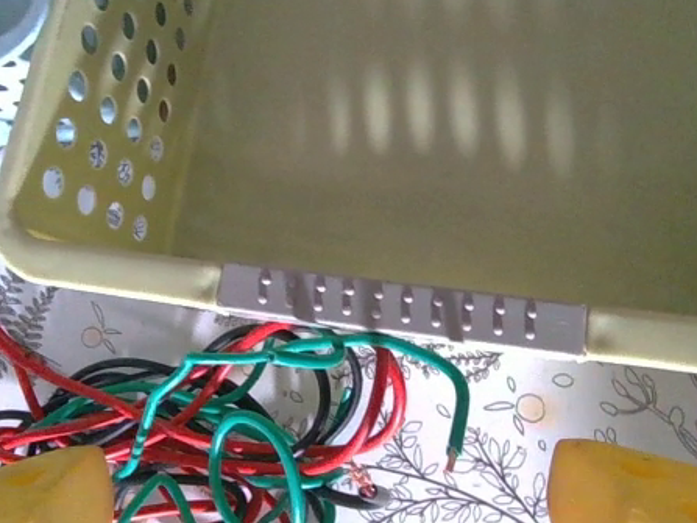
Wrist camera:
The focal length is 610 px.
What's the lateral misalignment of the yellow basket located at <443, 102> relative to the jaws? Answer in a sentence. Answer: The TCP must translate sideways to align with the yellow basket located at <443, 102>, by 1.8 inches to the right.
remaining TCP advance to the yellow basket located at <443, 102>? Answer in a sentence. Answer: Looking down the gripper's axis, the fingertips are behind the yellow basket located at <443, 102> by 6.1 inches.
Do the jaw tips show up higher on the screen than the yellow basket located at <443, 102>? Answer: No.
